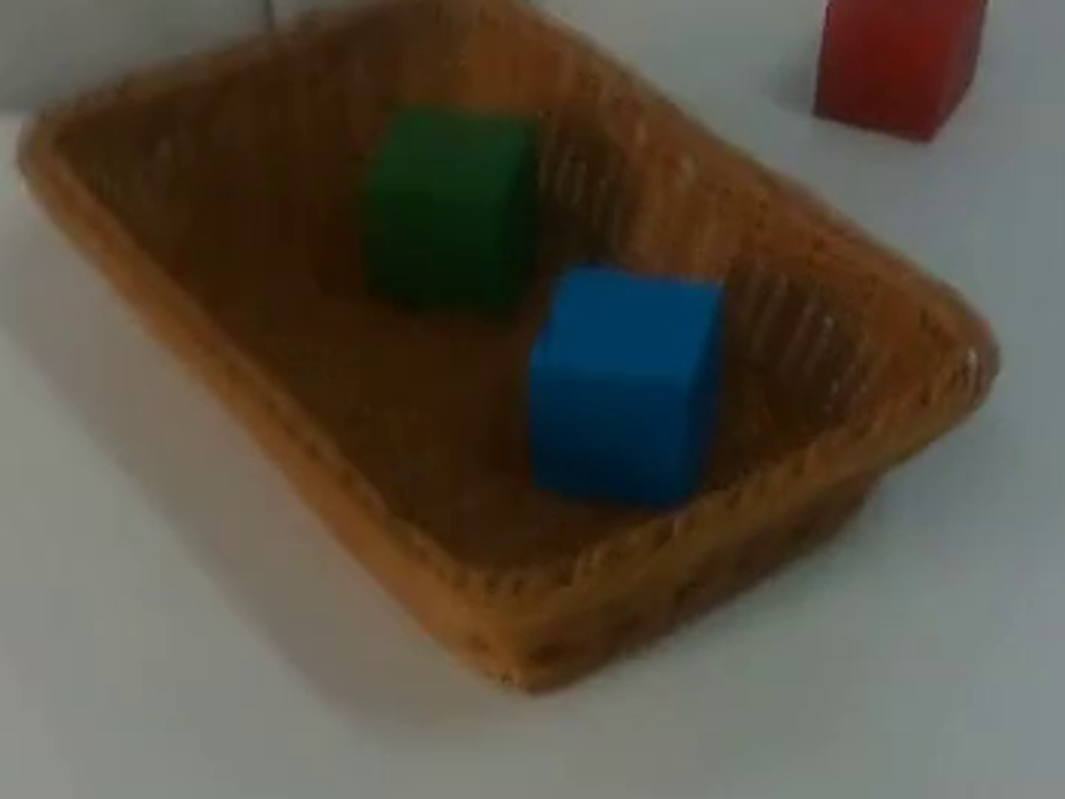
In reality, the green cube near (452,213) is 6 cm wide.
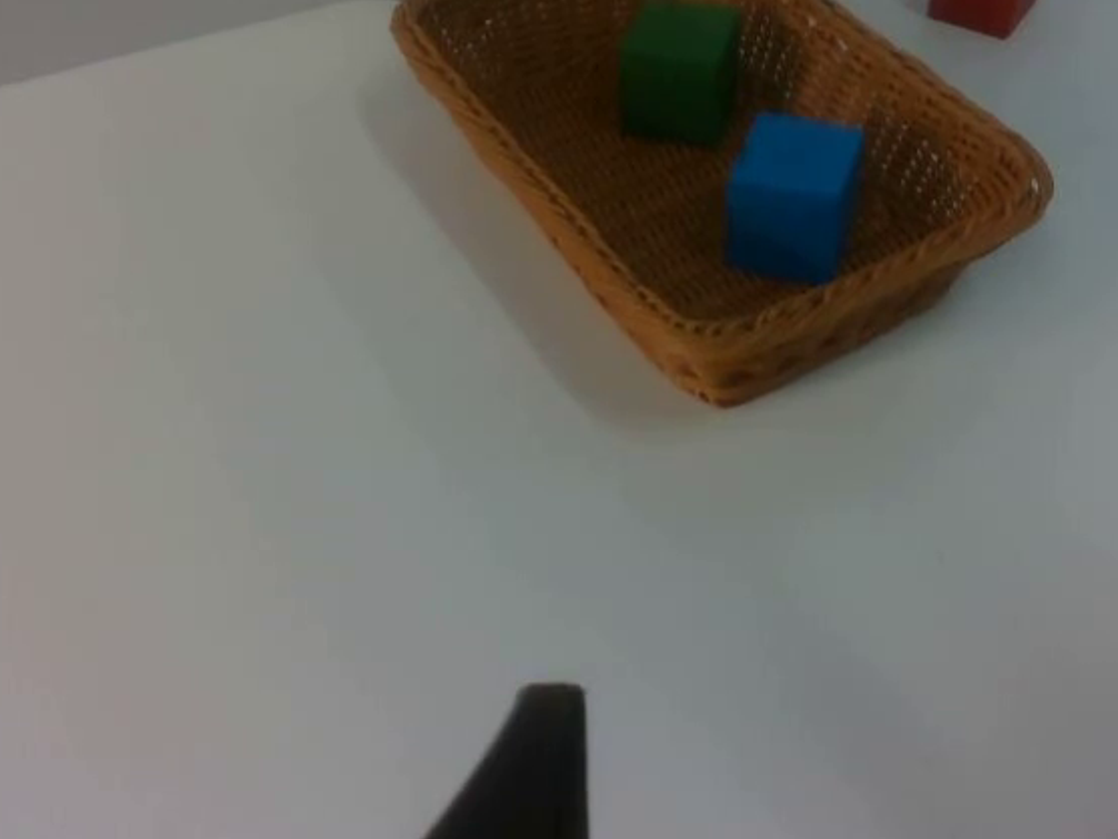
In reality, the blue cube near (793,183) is 6 cm wide.
